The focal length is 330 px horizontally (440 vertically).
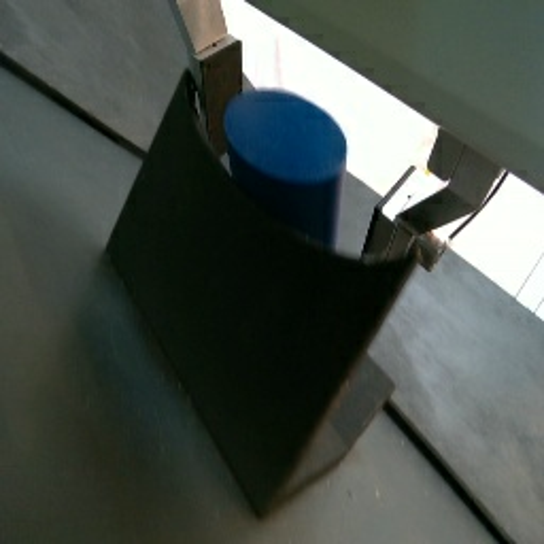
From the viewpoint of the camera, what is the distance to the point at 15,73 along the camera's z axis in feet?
0.910

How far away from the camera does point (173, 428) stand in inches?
4.13

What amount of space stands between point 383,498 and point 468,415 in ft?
0.557

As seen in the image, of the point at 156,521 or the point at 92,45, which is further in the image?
the point at 92,45

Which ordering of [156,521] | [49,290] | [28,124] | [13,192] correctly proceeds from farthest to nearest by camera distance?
[28,124] → [13,192] → [49,290] → [156,521]

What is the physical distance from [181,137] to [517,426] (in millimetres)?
326

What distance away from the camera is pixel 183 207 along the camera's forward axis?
5.38 inches

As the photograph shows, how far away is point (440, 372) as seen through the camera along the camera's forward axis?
12.26 inches

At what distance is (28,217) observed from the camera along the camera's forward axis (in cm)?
13.5

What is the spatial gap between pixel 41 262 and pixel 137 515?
0.269ft

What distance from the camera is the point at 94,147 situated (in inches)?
11.12

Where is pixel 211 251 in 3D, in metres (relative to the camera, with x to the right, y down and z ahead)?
(-0.020, -0.006, 0.126)

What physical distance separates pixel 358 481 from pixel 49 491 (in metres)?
0.138

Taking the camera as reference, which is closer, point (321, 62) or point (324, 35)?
point (324, 35)

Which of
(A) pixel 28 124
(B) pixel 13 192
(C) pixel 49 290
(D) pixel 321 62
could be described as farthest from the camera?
(D) pixel 321 62

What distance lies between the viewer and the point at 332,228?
0.413ft

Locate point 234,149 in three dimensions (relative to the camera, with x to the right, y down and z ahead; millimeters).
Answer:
(-11, -34, 121)

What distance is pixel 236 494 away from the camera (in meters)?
0.103

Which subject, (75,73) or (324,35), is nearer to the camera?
(324,35)

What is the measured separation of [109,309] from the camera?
5.05 inches

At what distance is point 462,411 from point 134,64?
428 mm

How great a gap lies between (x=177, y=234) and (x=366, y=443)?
15.4 centimetres

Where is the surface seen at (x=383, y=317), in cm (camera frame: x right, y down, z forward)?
(3.3, 0.9, 9.3)
